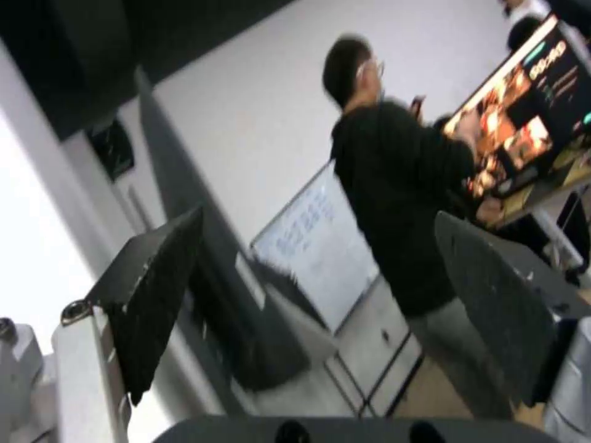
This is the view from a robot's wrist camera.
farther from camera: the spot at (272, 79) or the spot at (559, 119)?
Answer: the spot at (272, 79)
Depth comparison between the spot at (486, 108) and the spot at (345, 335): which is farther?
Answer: the spot at (345, 335)
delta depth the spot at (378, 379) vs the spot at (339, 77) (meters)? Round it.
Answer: around 1.6 meters
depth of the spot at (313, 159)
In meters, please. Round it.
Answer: around 3.1 meters
